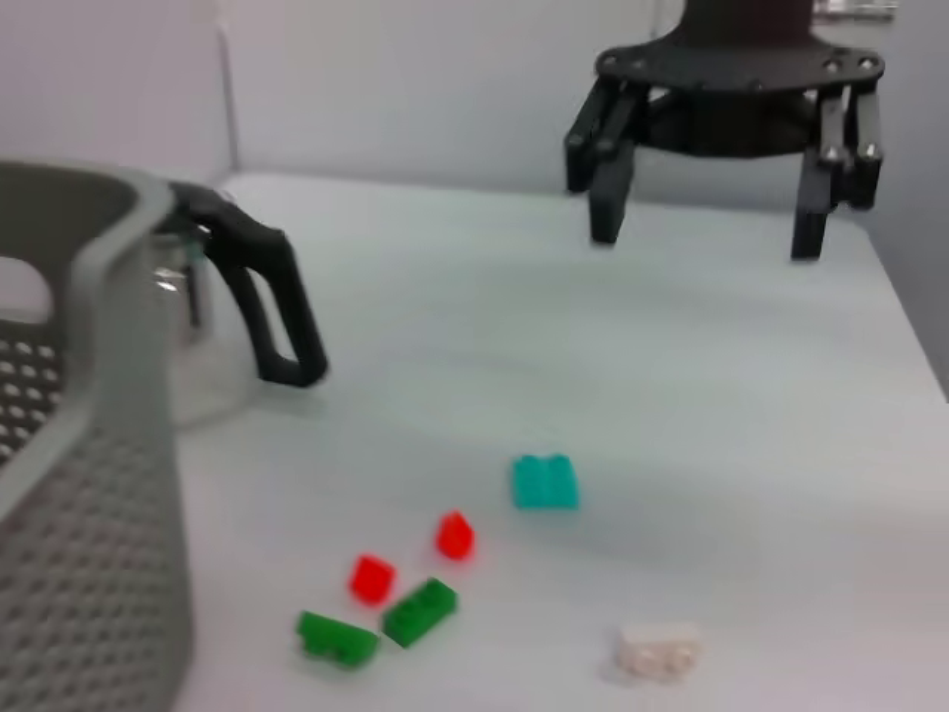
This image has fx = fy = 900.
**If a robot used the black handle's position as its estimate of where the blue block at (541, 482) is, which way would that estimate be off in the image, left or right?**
left

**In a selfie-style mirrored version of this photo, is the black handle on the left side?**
no

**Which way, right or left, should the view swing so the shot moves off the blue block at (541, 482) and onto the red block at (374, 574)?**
left

